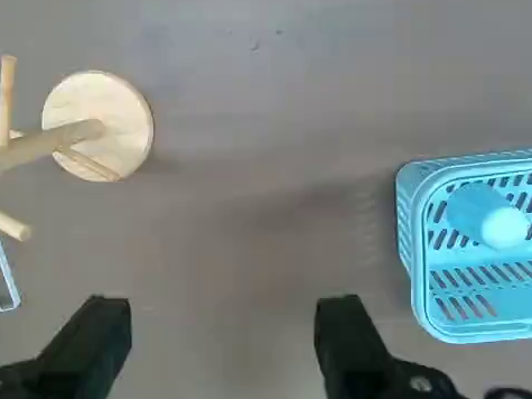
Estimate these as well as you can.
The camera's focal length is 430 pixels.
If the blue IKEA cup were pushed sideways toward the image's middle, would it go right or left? left
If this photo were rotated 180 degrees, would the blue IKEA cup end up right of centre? no
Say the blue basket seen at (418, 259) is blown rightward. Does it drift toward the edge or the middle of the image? the edge
